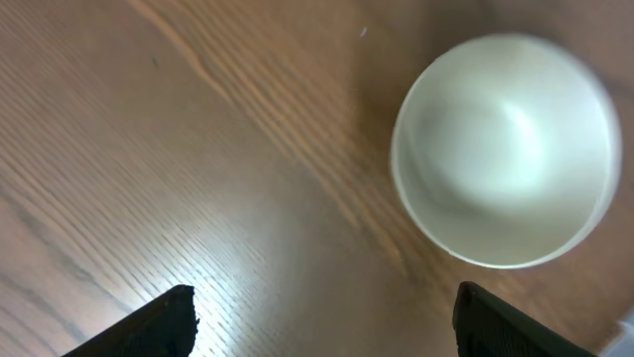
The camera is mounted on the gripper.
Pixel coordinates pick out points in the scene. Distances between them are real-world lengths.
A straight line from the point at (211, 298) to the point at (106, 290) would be 90 mm long.
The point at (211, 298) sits 292 mm from the camera.
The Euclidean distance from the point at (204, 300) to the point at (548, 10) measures 408 mm.
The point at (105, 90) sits 289 mm from the camera.
